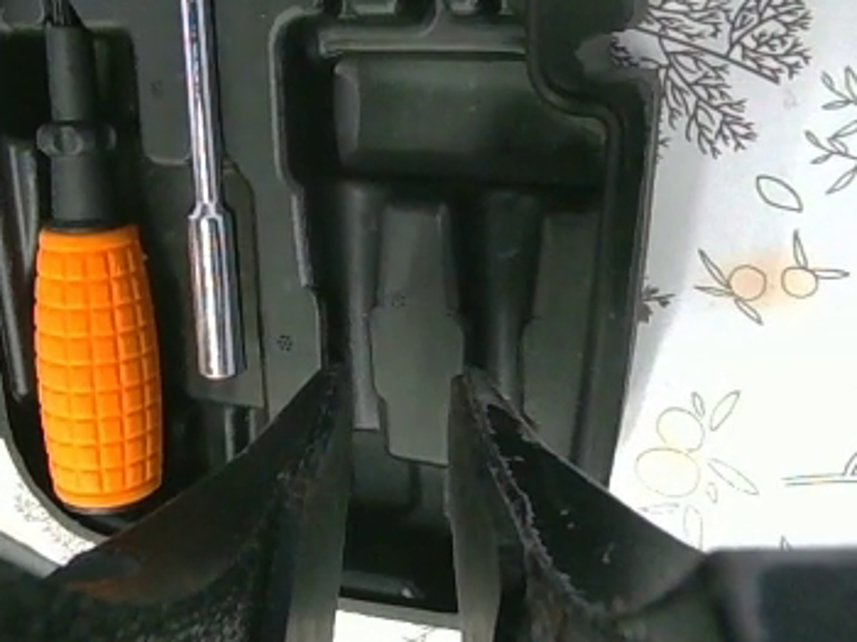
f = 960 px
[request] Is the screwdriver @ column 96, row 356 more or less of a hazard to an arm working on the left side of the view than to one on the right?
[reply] More.
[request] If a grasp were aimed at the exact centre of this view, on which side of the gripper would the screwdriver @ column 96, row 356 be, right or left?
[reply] Left.
